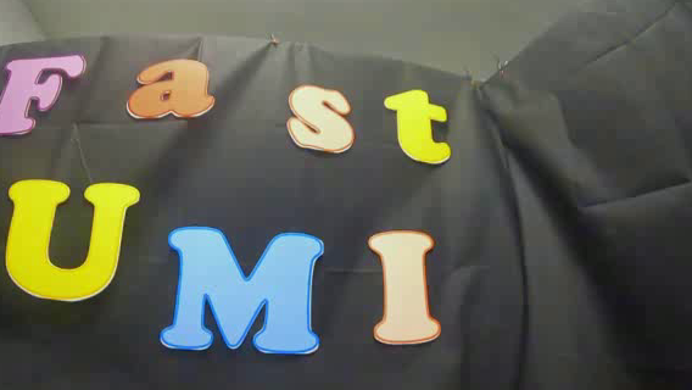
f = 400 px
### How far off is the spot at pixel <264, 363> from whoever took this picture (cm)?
About 80.6 cm.

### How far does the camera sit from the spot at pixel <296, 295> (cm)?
About 88.8 cm.

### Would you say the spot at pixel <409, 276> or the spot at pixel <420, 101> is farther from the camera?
The spot at pixel <420, 101>.

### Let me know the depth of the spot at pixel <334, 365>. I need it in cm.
About 84.8 cm.

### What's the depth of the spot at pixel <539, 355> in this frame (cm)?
About 89.4 cm.

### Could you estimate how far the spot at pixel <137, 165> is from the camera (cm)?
About 88.7 cm.

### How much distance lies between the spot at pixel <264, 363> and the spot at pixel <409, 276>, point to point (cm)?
About 43.1 cm.

